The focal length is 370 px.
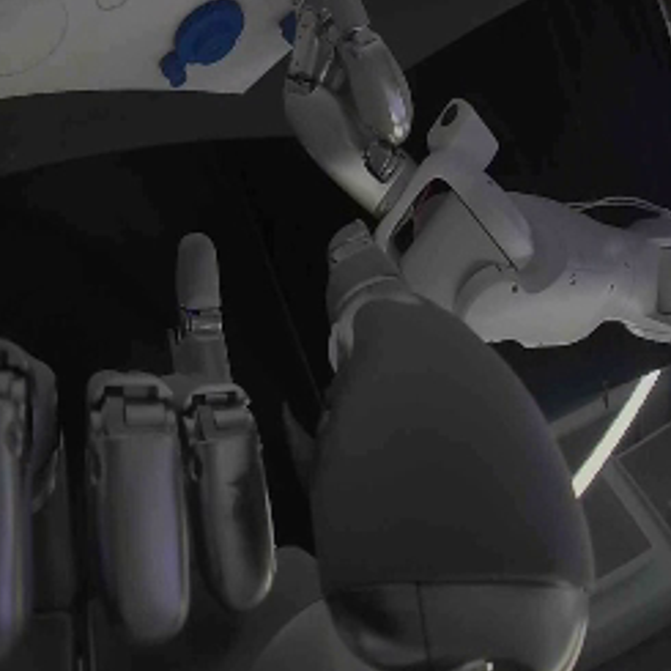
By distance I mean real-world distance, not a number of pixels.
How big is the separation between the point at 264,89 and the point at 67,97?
28.0 cm

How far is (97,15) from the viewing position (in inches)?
6.49

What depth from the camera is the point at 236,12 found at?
0.241 m

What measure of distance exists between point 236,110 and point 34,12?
353mm

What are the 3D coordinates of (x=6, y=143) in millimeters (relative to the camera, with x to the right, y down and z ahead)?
(-263, -130, 205)

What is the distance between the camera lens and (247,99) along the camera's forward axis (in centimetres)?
44.7

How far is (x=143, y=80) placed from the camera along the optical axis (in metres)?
0.264

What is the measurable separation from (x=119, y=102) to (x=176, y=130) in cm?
13.9

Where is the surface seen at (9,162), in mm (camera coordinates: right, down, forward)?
(-283, -127, 227)

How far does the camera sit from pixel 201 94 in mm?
361

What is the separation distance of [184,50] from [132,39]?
46 mm

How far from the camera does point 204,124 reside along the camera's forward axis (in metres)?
0.438

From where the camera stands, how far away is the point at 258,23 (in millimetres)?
289

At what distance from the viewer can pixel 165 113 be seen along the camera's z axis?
35.0cm

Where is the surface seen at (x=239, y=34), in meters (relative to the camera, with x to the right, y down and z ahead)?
(-0.073, -0.203, 0.261)

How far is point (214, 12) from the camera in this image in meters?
0.226
